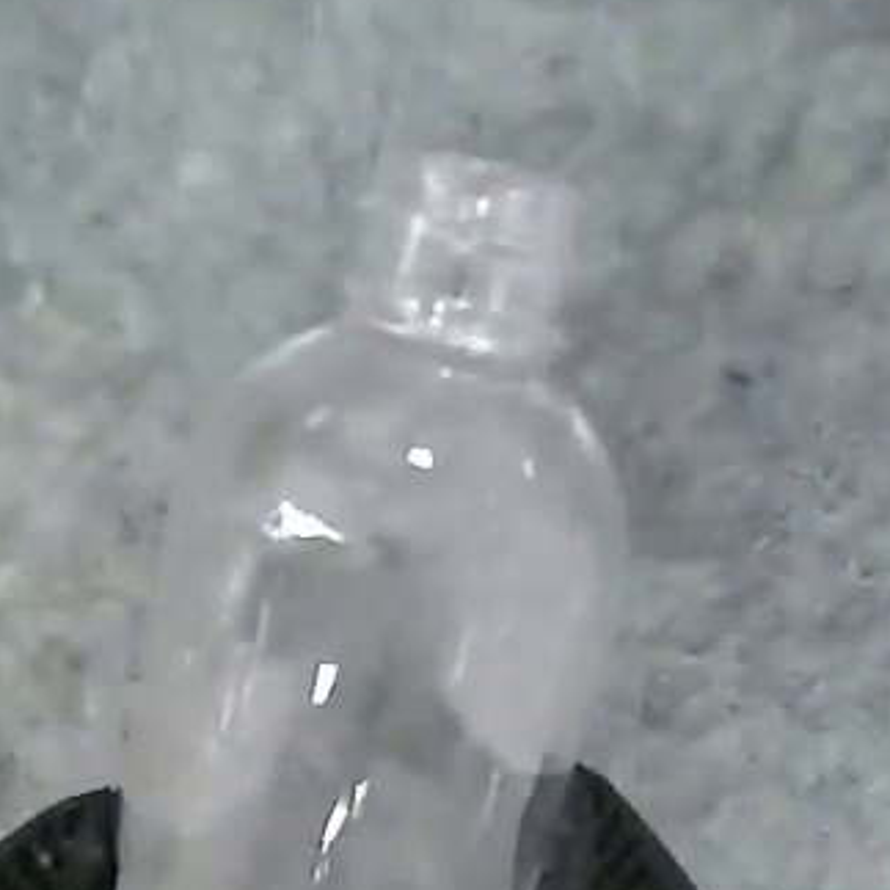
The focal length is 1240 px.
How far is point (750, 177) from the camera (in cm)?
13.3
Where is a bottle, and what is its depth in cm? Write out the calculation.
Location: (395, 544)
Endpoints: (140, 691), (551, 771)
Span in pixels = sqrt((551 - 140)^2 + (771 - 691)^2) = 419 px
Actual span: about 4.6 cm
Depth = focal length * actual span / span in pixels = 1240 * 4.6 / 419 = 13.6 cm
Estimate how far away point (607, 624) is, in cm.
14.0
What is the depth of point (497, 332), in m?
0.127
